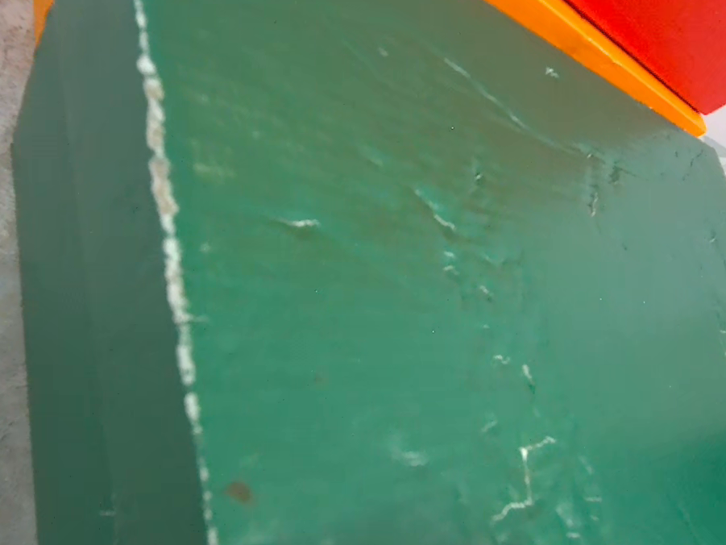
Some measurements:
In this image, the depth of the surface at 271,129 is roughly 9.7cm.
The surface at 164,226 is at a depth of 7.7cm.
Of the two, the surface at 310,296 and the surface at 475,25, the one nearest the camera is the surface at 310,296.
The depth at the surface at 553,380 is 13.0cm.
Of the surface at 331,517 and the surface at 513,243, the one farther from the camera is the surface at 513,243.
